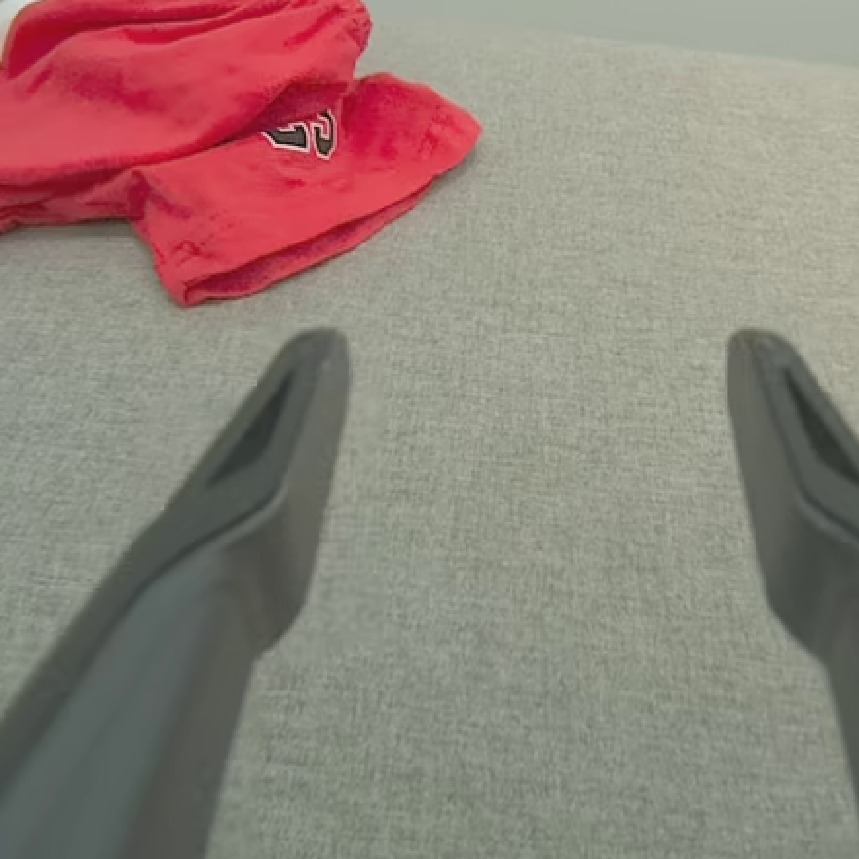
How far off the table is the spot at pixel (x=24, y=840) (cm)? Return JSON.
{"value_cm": 13.0}
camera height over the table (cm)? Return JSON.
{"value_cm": 19.3}
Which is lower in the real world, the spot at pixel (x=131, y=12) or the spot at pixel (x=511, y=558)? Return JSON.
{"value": "spot at pixel (x=511, y=558)"}
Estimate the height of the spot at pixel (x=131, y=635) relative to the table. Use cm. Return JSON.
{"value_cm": 12.8}
